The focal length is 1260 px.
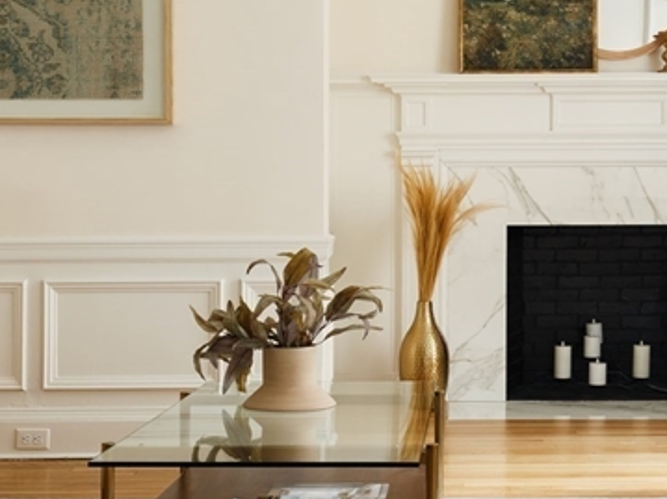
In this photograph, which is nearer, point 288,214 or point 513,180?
point 288,214

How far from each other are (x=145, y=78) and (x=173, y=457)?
7.47ft

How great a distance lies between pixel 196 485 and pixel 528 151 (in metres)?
2.87

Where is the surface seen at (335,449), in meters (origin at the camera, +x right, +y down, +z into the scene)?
(0.01, 0.42, 2.68)

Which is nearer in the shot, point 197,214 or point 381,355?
point 197,214

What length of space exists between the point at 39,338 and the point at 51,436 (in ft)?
1.16

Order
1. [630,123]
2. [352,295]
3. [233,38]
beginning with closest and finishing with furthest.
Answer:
[352,295]
[233,38]
[630,123]

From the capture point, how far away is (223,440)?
2803 mm

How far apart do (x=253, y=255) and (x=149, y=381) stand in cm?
59

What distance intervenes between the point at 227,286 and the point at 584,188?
5.98 feet

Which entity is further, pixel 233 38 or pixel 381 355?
pixel 381 355

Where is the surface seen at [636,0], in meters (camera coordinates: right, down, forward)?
(1.37, -1.12, 5.54)

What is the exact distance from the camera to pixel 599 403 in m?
5.73

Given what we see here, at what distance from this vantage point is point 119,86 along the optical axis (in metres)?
4.63

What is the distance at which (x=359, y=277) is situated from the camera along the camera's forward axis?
18.4 feet

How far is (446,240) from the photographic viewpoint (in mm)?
5413

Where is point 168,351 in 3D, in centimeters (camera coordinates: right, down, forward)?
(-59, 36, 469)

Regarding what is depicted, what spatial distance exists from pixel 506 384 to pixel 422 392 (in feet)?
7.69

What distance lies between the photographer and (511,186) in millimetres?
5606

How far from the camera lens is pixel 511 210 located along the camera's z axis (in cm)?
562

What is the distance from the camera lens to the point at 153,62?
4.61 m

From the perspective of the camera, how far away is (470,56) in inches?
220

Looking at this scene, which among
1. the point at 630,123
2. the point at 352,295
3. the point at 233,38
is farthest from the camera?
the point at 630,123
